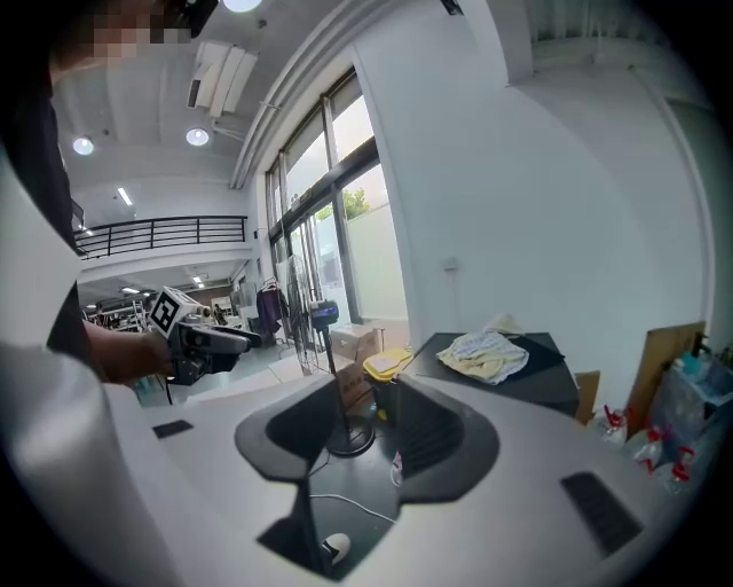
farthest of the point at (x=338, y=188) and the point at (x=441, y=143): the point at (x=338, y=188)
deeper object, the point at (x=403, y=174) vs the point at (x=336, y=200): the point at (x=336, y=200)
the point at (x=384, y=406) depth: 128 centimeters
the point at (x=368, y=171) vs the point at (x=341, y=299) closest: the point at (x=368, y=171)
